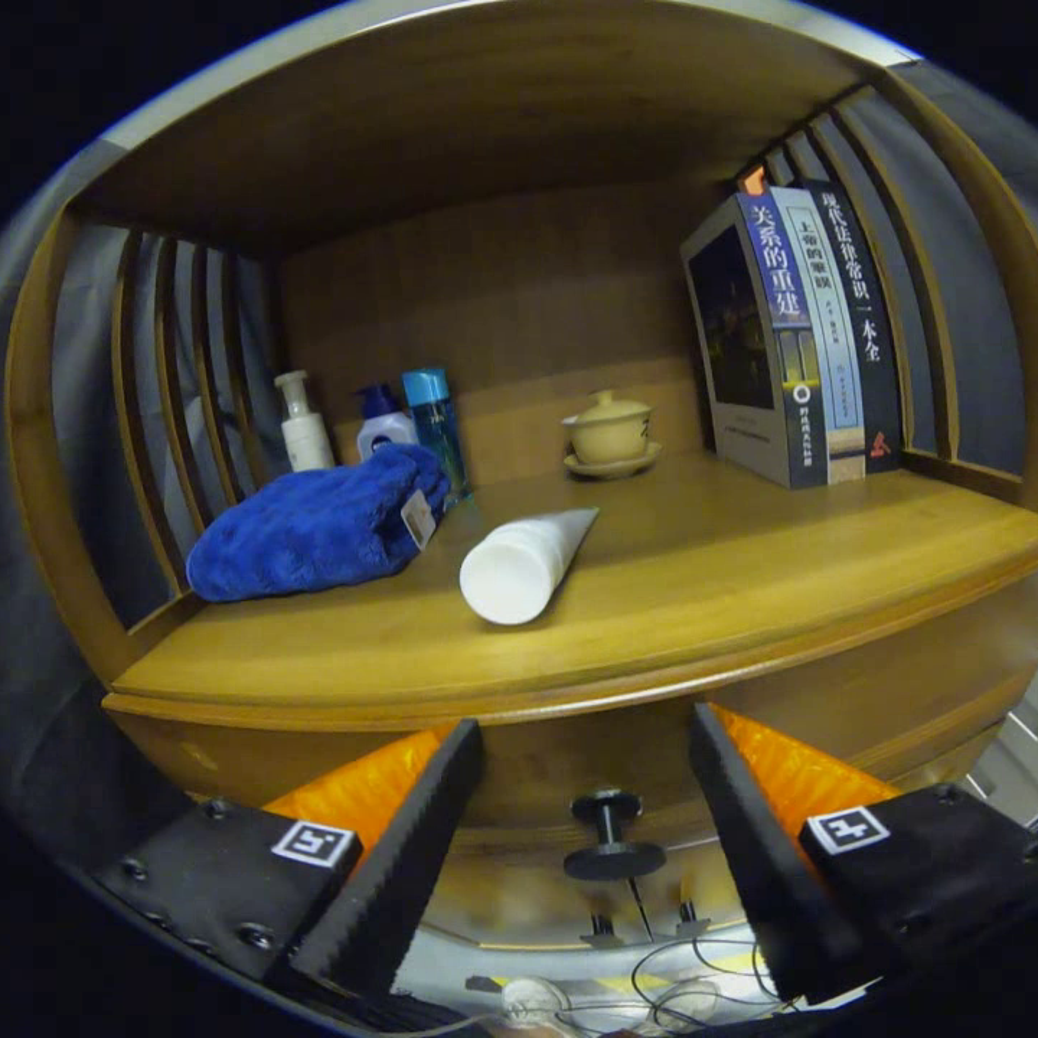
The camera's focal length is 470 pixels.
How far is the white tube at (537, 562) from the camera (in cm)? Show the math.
Actual size ≈ 3.7 cm
Edge pixels: (489, 533), (564, 579)
Apparent size = sqrt((564 - 489)^2 + (579 - 533)^2) = 88 px
Depth = focal length * actual size / apparent size = 470 * 3.7 / 88 = 19.8 cm
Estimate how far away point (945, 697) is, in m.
0.162
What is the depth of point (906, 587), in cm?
16.2
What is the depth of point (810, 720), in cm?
15.7
